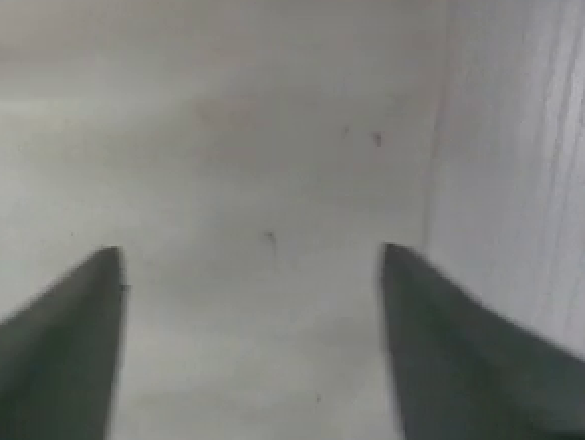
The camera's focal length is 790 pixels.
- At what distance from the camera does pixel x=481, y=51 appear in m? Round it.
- 0.19m
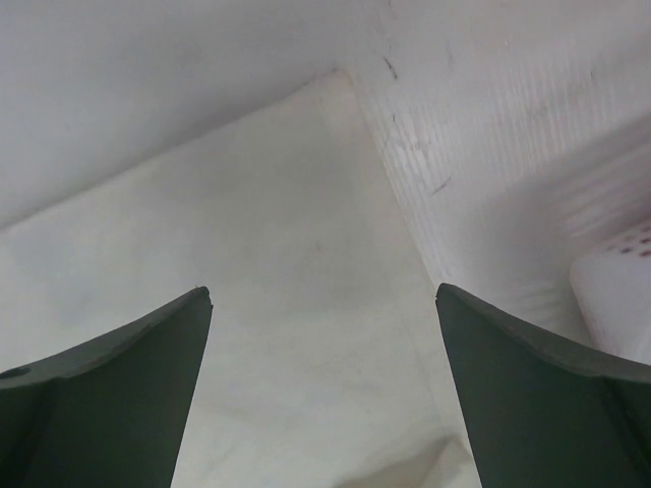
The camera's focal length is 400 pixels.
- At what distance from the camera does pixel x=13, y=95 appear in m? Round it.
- 0.21m
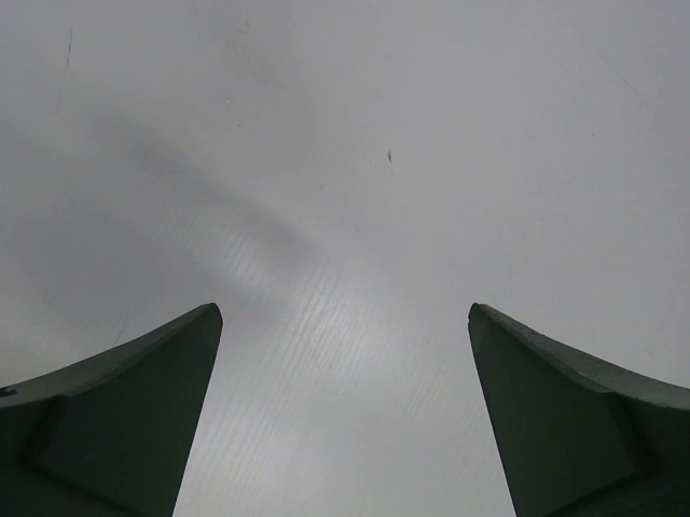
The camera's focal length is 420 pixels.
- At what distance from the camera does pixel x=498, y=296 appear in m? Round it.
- 0.30m
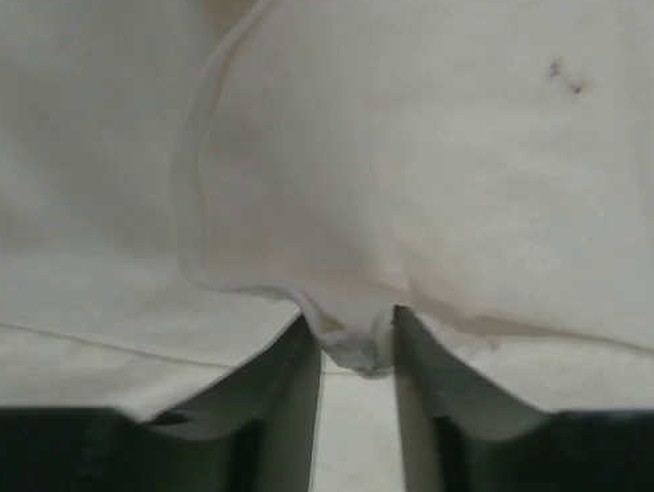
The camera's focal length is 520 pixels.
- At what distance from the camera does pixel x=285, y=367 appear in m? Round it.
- 0.10m
